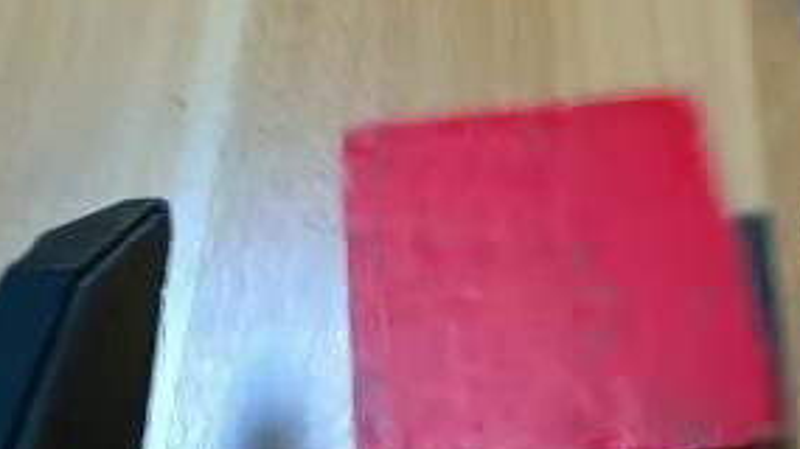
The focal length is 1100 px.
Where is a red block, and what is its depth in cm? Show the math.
Pixel: (565, 377)
Endpoints: (356, 347), (756, 311)
Size in pixels = √((756 − 356)² + (347 − 311)²) = 402 px
Actual size ≈ 3.7 cm
Distance = focal length × actual size / size in pixels = 1100 × 3.7 / 402 = 10.1 cm
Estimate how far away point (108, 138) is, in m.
0.168
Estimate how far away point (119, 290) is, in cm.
10.4
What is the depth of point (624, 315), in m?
0.102
